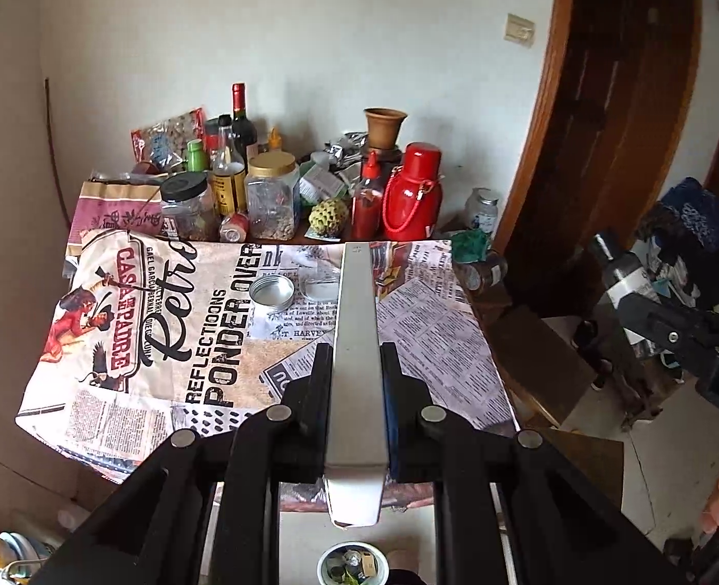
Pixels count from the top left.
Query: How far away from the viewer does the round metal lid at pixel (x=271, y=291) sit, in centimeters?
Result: 50.2 centimeters
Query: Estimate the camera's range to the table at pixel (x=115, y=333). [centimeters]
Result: 40.1 centimeters
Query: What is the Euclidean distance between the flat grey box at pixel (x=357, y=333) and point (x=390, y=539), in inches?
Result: 40.1 inches
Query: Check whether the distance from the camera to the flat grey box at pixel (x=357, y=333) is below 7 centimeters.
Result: no
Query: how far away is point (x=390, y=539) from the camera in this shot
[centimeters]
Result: 77.5 centimeters
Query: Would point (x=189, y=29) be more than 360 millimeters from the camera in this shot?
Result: yes
